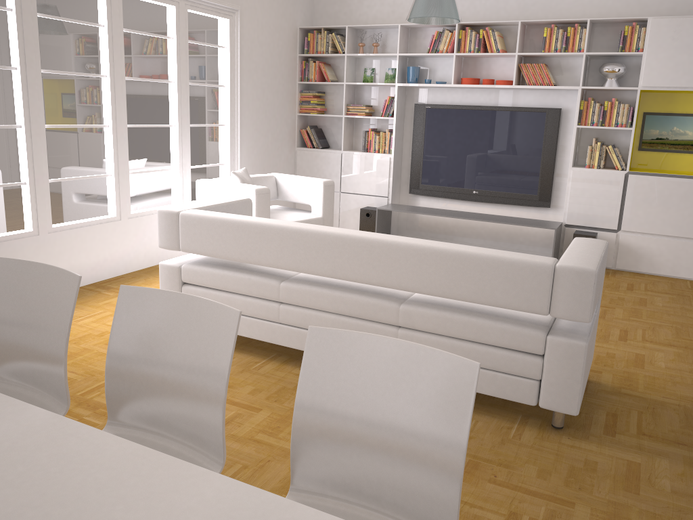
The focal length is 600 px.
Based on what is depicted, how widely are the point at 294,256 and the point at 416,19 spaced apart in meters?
2.78

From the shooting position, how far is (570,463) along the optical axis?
8.83ft

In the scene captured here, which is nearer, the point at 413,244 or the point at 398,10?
the point at 413,244

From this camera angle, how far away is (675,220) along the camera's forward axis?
232 inches

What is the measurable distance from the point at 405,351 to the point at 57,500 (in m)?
0.84

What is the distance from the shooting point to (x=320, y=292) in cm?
338

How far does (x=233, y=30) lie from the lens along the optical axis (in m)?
6.28

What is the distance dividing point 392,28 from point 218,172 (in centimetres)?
269

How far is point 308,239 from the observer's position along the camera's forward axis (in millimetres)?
3341

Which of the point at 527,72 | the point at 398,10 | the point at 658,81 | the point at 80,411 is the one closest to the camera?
the point at 80,411

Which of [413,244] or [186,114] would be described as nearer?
[413,244]

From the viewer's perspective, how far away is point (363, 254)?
10.5ft

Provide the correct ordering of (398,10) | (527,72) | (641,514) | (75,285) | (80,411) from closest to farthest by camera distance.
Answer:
1. (75,285)
2. (641,514)
3. (80,411)
4. (527,72)
5. (398,10)

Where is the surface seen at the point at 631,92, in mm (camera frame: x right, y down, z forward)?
(2911, -1581, 6122)

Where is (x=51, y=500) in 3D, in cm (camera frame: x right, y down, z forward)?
(-59, 50, 120)

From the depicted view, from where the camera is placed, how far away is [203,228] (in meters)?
3.67

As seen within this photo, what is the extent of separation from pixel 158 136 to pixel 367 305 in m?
3.27

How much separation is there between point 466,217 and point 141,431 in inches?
198

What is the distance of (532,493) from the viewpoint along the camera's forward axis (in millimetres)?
2463

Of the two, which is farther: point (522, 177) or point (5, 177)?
point (522, 177)

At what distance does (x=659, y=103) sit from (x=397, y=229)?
3.17 metres

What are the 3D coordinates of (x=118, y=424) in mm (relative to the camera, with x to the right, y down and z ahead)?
(-740, 574, 1951)

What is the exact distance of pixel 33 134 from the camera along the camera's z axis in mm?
4400
